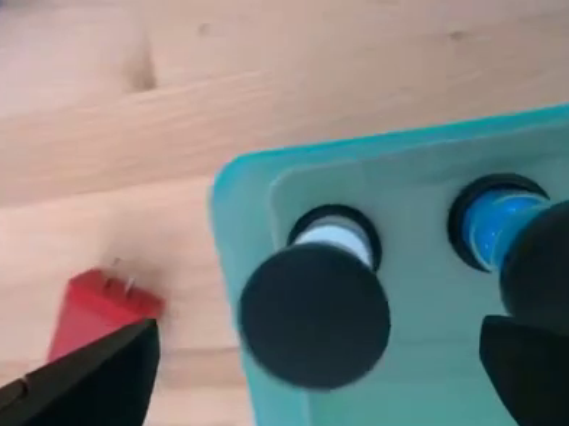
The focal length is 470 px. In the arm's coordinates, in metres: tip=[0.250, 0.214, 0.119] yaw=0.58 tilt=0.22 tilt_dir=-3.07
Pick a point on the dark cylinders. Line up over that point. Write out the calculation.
Dark cylinders: at (313, 313)
Where the gripper would land: (338, 296)
Error right in the image ≈ -0.007 m
Error up in the image ≈ -0.006 m
Image right, in the arm's axes = (cos(yaw), sin(yaw)) = (cos(0.58), sin(0.58)) = (0.836, 0.548)
Image up, in the arm's axes = (-sin(yaw), cos(yaw)) = (-0.548, 0.836)
Move = error right * image right + error up * image up = -0.007 * (0.836, 0.548) + (-0.006) * (-0.548, 0.836) = (-0.003, -0.009) m
New position = tip + move = (0.250, 0.214) + (-0.003, -0.009) = (0.247, 0.205) m
Distance to move = sqrt((-0.003)^2 + (-0.009)^2) = 0.009 m
Already lined up (within 0.02 m)? 0.009 < 0.02, so yes
